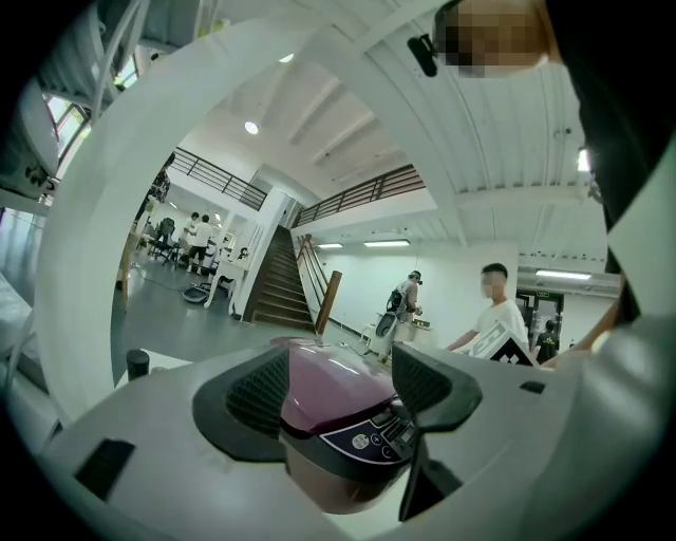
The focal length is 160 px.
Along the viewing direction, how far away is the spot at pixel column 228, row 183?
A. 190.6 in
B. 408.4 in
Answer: A
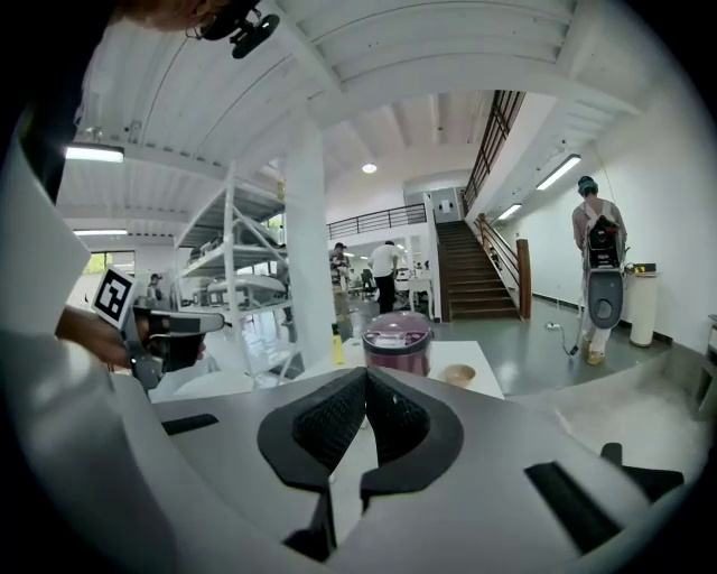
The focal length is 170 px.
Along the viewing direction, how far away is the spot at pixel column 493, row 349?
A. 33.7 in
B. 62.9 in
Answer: B
